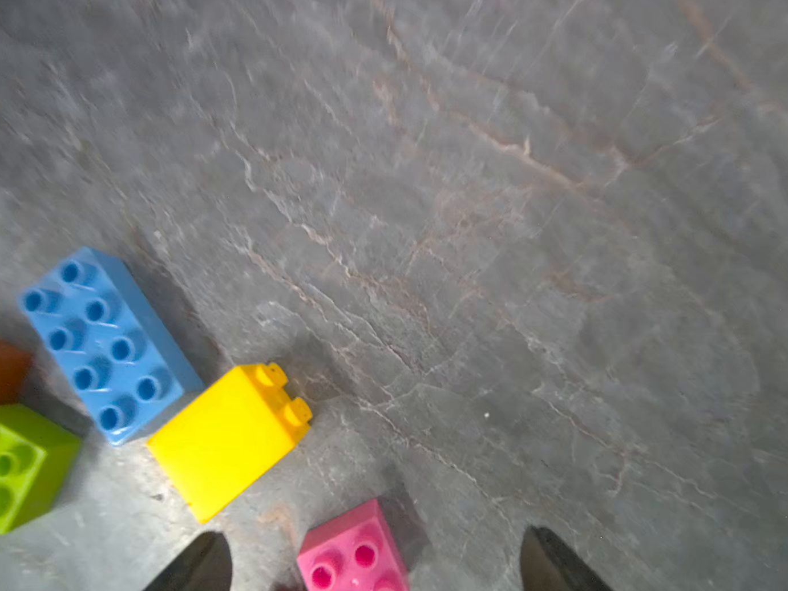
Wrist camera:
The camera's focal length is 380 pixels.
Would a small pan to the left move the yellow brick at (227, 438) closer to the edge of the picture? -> No
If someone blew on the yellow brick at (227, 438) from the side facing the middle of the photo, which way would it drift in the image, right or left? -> Left
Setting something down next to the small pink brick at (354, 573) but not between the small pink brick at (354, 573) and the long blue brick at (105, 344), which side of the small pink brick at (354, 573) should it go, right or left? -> Right
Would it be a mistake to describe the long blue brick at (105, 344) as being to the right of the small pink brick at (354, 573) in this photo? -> Yes
